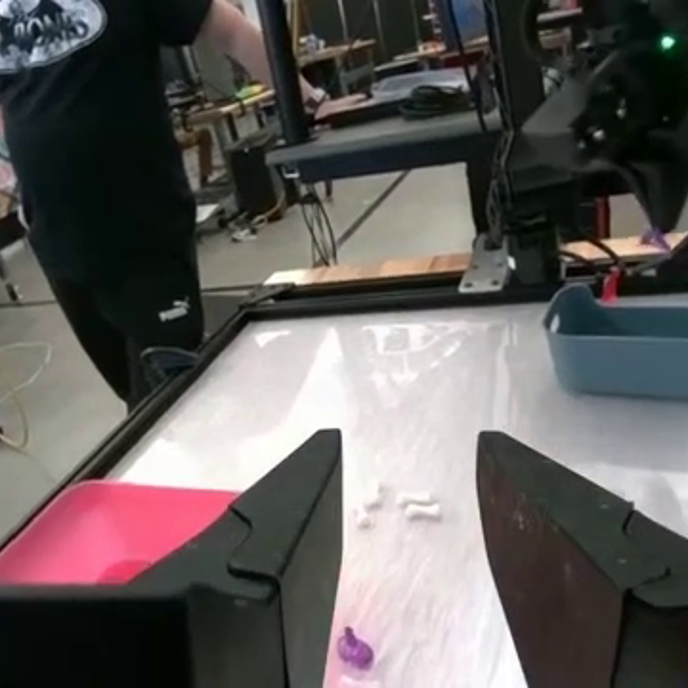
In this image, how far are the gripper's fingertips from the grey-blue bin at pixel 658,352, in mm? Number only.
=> 408
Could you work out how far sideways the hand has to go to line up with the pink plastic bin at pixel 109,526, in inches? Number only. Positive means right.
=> -7.3
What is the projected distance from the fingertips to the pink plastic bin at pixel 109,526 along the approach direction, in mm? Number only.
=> 274
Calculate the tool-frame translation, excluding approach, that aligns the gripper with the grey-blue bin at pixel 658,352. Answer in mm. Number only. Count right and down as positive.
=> 213, 102
